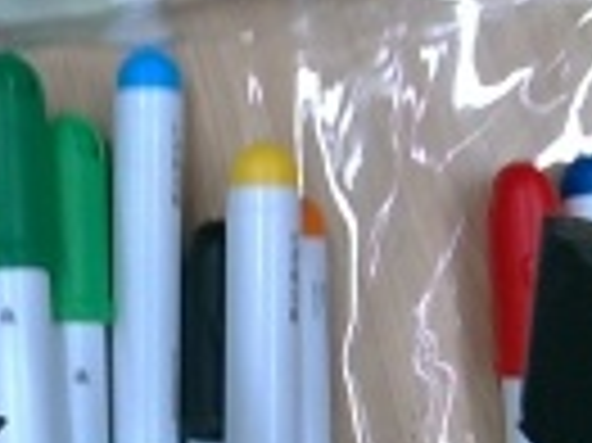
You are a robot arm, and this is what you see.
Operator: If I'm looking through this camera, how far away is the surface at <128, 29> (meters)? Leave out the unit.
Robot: 0.224
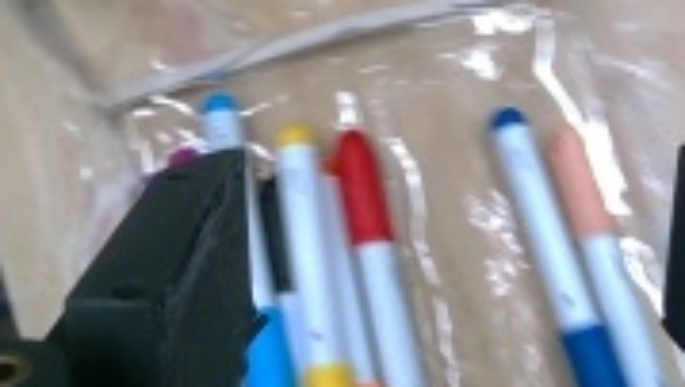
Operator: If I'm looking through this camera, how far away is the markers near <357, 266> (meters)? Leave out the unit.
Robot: 0.306
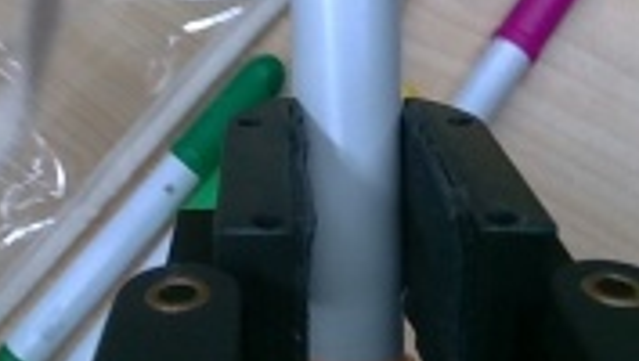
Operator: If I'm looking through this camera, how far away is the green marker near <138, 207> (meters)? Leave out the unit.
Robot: 0.252
